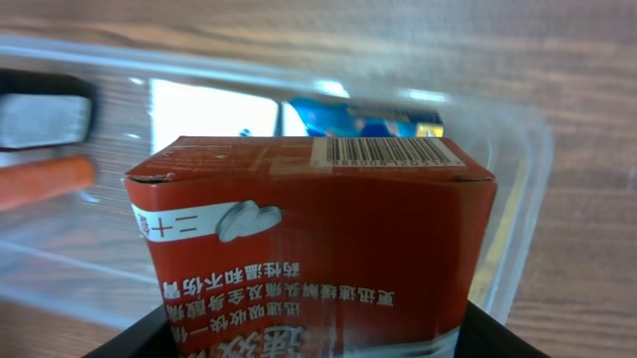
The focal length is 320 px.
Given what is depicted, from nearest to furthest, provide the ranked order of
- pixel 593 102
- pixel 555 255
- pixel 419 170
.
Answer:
pixel 419 170 → pixel 593 102 → pixel 555 255

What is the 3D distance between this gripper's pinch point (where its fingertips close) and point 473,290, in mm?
183

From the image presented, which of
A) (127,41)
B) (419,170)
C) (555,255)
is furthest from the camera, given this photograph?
(127,41)

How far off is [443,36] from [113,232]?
29.6 centimetres

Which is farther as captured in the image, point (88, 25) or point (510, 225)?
point (88, 25)

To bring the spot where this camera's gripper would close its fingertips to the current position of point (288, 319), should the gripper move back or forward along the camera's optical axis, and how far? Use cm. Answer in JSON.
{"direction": "back", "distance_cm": 2.5}

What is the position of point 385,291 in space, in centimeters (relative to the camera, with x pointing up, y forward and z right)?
(-2.3, 6.4, 1.4)

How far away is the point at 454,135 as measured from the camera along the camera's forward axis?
8.26 inches

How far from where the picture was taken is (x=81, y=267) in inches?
11.45

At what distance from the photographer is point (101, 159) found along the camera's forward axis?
0.263m

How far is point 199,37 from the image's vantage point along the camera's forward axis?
0.744 feet

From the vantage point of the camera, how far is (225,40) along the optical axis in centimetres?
22.4

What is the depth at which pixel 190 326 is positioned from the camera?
0.067 metres

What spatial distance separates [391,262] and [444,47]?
7.14 inches

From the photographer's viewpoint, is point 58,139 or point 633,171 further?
point 58,139

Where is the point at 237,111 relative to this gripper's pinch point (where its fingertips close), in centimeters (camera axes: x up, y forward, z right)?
(7.3, 9.1, -4.5)

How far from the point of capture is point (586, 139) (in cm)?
19.6

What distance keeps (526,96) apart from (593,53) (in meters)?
0.041

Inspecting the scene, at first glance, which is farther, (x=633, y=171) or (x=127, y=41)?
(x=127, y=41)

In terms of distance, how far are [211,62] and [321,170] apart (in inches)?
7.97

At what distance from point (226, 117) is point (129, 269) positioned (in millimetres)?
186

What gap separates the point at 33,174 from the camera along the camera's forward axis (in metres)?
0.221

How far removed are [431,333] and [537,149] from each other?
0.608 ft

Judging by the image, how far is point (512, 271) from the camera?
222 mm

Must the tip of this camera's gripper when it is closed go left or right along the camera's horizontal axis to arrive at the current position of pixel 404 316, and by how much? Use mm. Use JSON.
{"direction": "right", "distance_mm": 18}

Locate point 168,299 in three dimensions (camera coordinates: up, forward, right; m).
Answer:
(-0.024, 0.064, -0.029)

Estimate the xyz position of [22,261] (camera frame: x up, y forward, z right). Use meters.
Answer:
(-0.079, 0.303, -0.277)
